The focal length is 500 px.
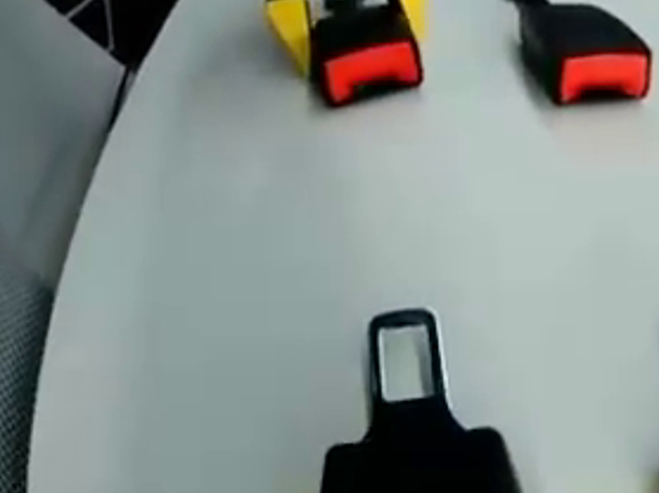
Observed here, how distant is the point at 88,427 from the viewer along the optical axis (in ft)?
0.56

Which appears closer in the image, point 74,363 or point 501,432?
point 501,432

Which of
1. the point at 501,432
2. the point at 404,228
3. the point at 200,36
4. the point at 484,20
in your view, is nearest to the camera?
the point at 501,432

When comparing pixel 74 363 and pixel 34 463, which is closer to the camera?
pixel 34 463

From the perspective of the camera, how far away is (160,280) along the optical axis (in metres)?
0.21

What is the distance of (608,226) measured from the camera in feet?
0.54

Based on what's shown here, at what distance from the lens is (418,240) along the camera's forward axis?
0.18 meters

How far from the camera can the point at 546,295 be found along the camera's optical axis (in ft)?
0.51

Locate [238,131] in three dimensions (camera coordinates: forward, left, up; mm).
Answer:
(259, 49, 61)

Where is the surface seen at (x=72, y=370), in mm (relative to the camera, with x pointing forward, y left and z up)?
(192, 113, -50)

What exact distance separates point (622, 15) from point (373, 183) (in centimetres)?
20.9

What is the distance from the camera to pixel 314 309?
176 mm

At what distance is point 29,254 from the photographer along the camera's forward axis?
24.8 cm

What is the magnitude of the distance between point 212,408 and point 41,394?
0.305 ft

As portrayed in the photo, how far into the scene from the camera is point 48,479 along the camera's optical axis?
16.3cm

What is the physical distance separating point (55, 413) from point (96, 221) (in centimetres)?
10.6

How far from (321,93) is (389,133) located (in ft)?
0.19

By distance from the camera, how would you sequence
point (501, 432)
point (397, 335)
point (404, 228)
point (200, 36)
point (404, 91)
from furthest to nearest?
point (200, 36) → point (404, 91) → point (404, 228) → point (397, 335) → point (501, 432)

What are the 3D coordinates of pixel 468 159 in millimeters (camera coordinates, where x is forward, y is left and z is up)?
(202, -57, 37)

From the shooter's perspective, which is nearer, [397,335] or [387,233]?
[397,335]

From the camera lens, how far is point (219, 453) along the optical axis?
0.497 feet

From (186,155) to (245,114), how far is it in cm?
3.9

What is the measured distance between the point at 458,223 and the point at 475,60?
4.62 inches
